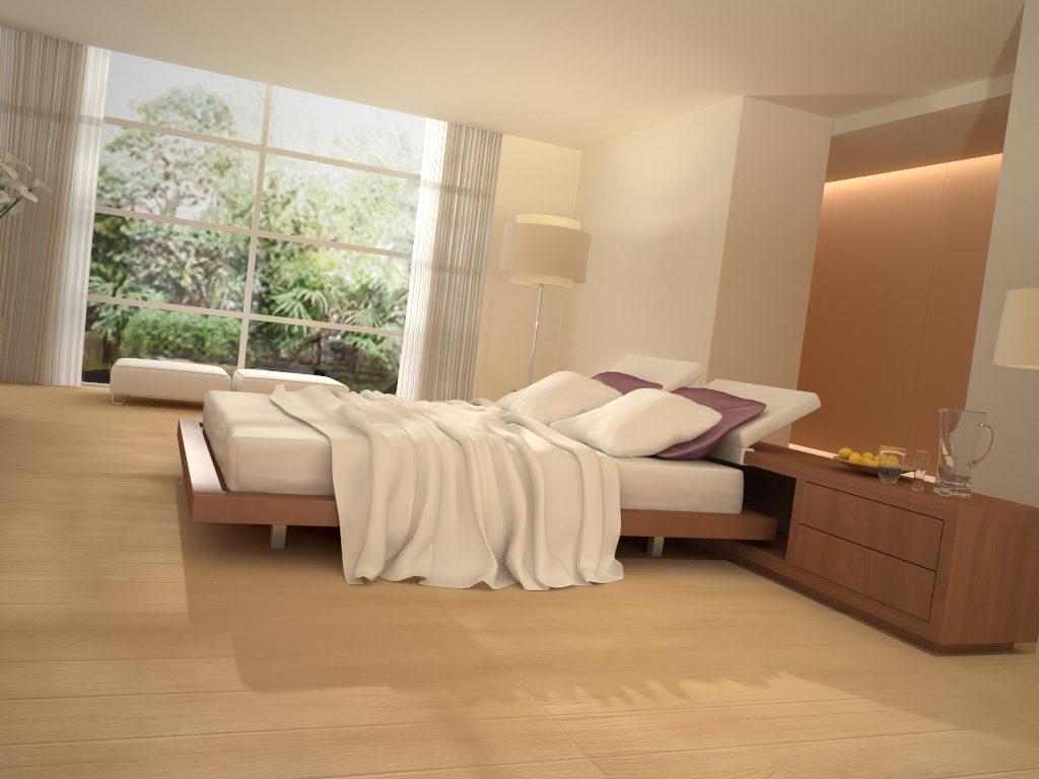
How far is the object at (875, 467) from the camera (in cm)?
386.3
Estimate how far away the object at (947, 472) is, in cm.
339.8
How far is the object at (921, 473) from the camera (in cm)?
346.3
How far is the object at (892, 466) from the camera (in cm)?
360.9
